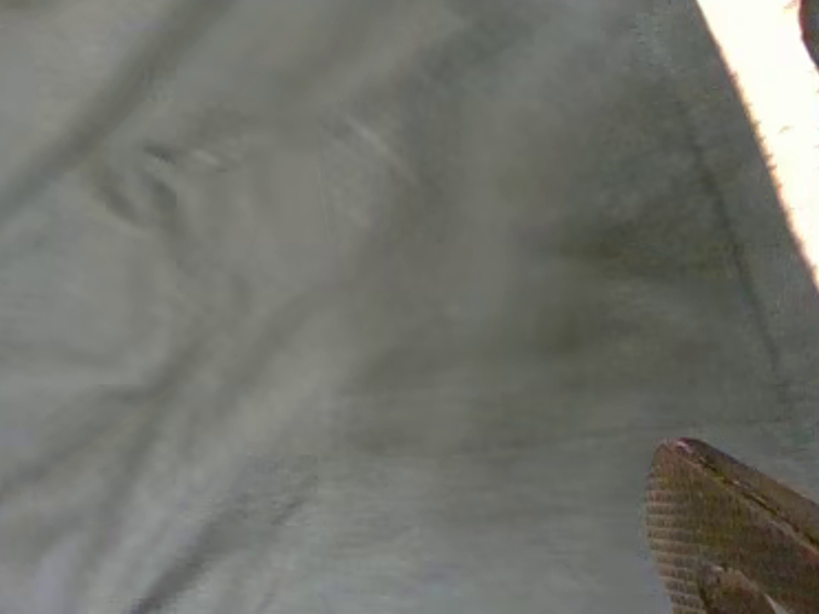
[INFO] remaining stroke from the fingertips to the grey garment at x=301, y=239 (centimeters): 16
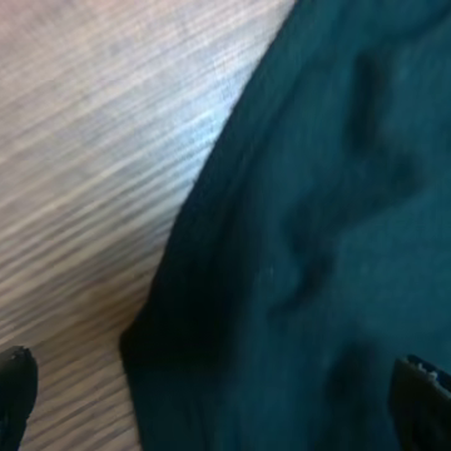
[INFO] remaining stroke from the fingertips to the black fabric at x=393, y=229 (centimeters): 5
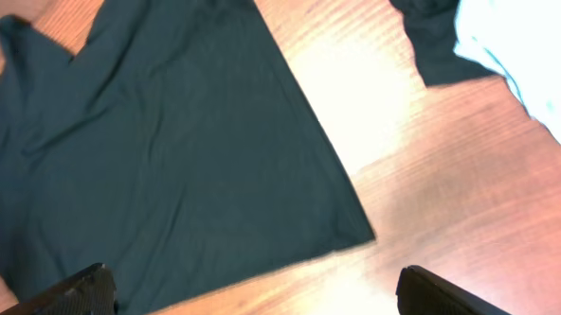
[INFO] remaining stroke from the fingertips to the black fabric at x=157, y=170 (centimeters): 32
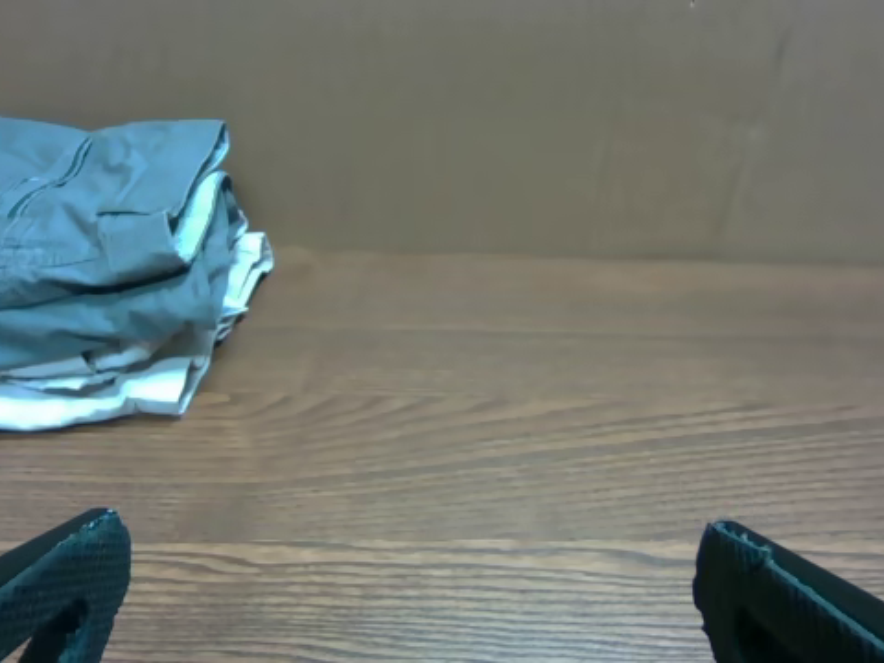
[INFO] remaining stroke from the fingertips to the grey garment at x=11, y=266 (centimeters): 25
